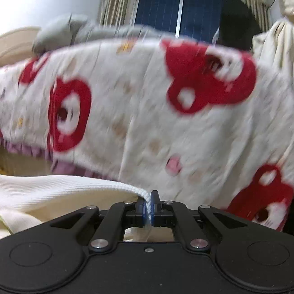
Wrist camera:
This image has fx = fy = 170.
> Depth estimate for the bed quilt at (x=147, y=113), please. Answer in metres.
0.385 metres
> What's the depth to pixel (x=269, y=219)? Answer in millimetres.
324 millimetres
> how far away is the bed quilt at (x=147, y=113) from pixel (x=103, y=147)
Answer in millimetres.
151 millimetres
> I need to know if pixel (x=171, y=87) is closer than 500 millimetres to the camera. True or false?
true
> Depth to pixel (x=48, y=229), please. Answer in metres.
0.057 metres
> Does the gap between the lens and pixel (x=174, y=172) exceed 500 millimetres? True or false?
false
